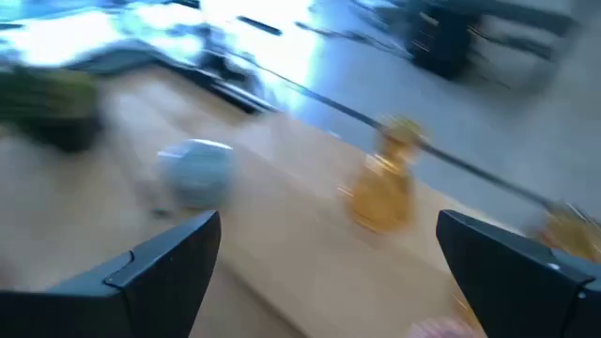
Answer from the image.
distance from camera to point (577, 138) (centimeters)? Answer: 185.7 centimeters
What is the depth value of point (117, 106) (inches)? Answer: 18.3 inches
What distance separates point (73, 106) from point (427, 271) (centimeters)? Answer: 42.2 centimeters
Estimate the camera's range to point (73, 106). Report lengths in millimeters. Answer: 356 millimeters
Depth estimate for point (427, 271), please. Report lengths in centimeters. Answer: 25.1 centimeters
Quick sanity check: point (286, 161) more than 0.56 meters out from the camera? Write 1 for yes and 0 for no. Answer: 0
